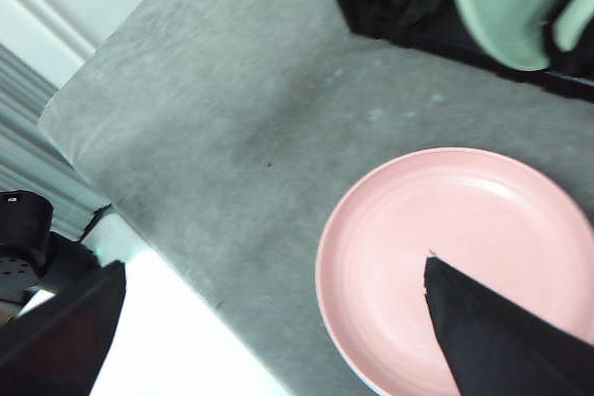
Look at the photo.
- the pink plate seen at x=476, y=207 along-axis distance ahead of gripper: 9 in.
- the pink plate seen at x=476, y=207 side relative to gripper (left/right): Right.
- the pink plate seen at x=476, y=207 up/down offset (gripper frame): Down: 4 in.
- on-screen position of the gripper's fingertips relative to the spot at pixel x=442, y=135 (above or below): Below.
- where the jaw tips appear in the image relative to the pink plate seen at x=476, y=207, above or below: Below.
